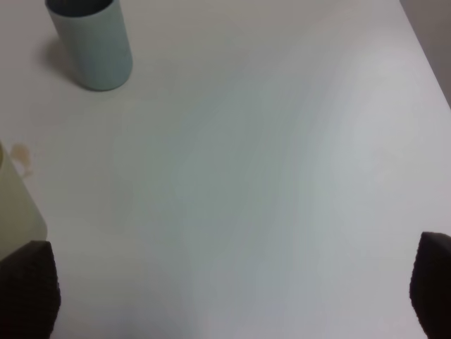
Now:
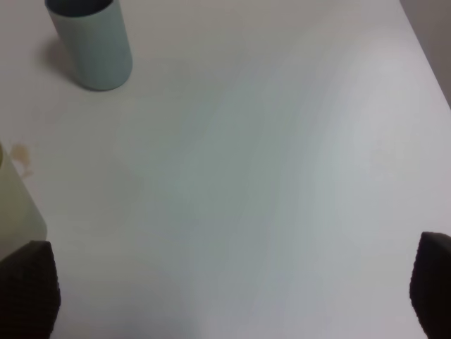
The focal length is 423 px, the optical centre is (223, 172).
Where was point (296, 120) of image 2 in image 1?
[296, 120]
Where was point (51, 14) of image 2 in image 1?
[51, 14]
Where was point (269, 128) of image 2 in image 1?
[269, 128]
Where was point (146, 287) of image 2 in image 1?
[146, 287]
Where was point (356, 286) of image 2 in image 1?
[356, 287]
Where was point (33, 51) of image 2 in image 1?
[33, 51]
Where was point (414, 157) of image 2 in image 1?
[414, 158]
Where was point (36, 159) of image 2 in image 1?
[36, 159]
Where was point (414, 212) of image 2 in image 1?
[414, 213]
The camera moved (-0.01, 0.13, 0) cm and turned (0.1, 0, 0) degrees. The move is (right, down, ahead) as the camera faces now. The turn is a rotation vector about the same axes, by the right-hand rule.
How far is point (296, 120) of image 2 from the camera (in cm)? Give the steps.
In image 1: (296, 120)
Lens distortion: small
Without the rotation = (296, 120) rotated by (-0.1, 0, 0) degrees = (296, 121)
Disparity in y = 121 - 120 = 1 px, too small to triangulate
Estimated depth ≈ 44.3 cm
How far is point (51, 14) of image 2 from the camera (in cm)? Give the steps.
In image 1: (51, 14)
Lens distortion: small
Without the rotation = (51, 14) rotated by (-0.1, 0, 0) degrees = (51, 15)
Disparity in y = 15 - 14 = 1 px, too small to triangulate
Estimated depth ≈ 38.5 cm
